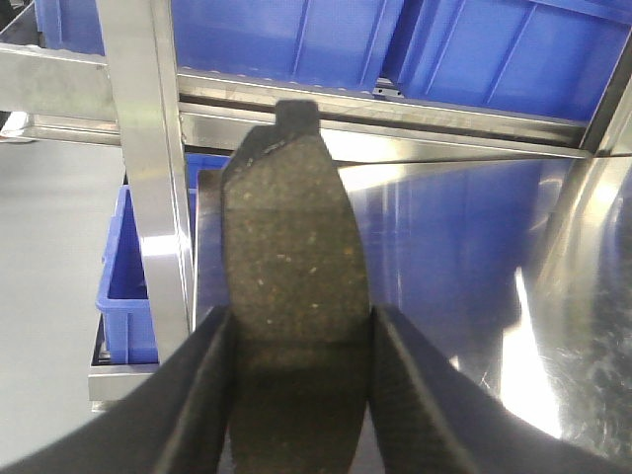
> Point 134,273 — depth? Round it.
roughly 36 inches
> the depth at point 167,118? Round it.
roughly 21 inches
> Say which is nearer to the lens: point 91,191 or point 393,112.
point 393,112
> What's the z-distance of point 113,19 from the camera? Round it.
roughly 18 inches
> Estimate the distance between the camera and point 39,22. Round it.
roughly 23 inches
> Give me the depth of point 296,55. Round it.
roughly 26 inches
